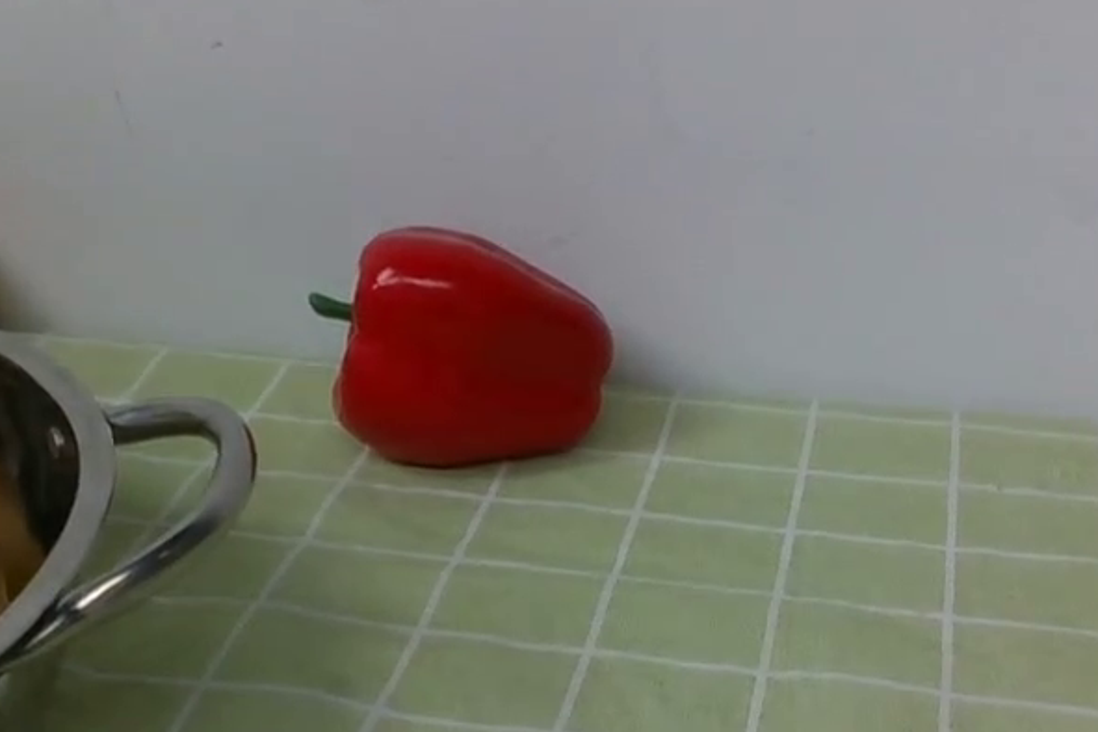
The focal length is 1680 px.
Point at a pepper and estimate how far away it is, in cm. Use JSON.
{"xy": [478, 346], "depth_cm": 52.8}
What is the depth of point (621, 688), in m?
0.451
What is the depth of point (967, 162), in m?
0.543
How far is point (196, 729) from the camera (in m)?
0.437
